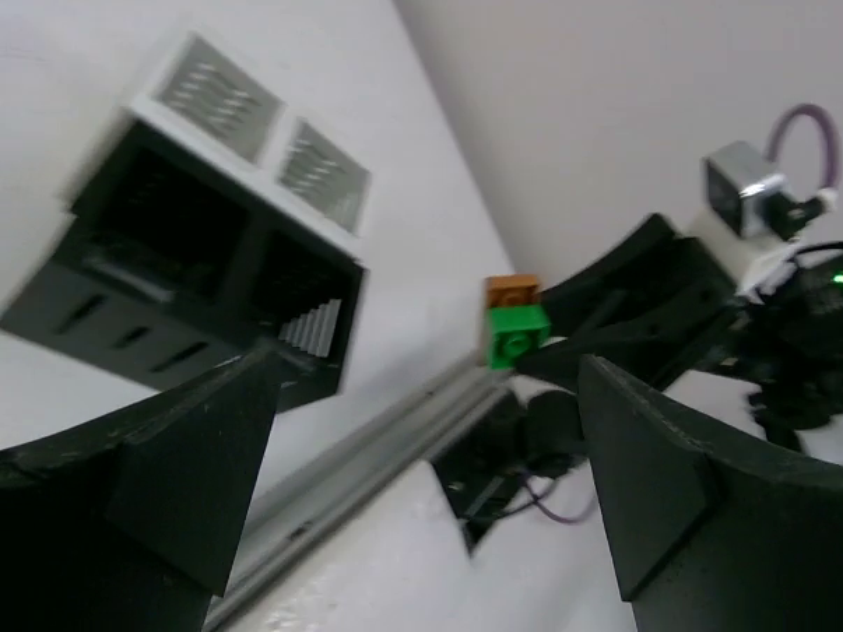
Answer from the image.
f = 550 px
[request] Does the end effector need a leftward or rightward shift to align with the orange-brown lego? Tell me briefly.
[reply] Looks like right.
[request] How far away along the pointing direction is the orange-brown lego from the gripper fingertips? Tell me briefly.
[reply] Approx. 12 cm.
